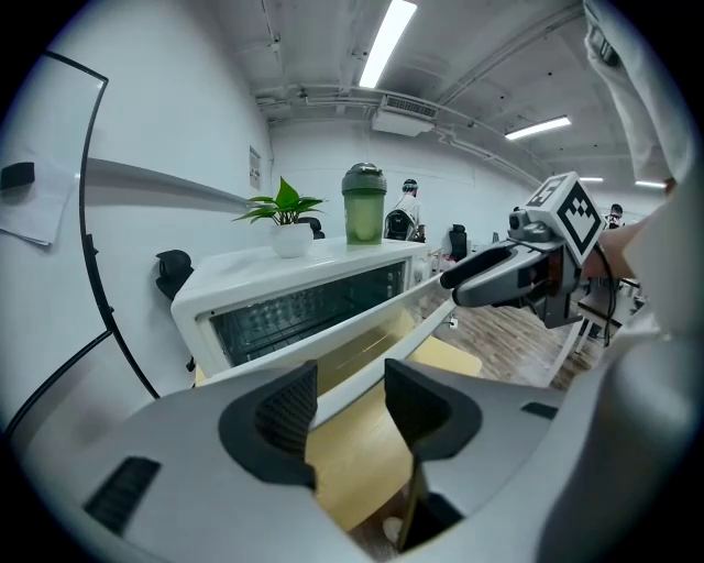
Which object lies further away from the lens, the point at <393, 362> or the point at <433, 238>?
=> point at <433, 238>
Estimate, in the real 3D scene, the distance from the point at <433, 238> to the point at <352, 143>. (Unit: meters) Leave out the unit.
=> 2.54
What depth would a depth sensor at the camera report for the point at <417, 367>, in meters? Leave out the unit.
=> 0.08
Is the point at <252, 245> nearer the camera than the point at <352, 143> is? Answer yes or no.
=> Yes
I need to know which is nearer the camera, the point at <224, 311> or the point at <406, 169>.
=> point at <224, 311>
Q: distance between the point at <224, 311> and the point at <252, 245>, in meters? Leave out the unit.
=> 2.51
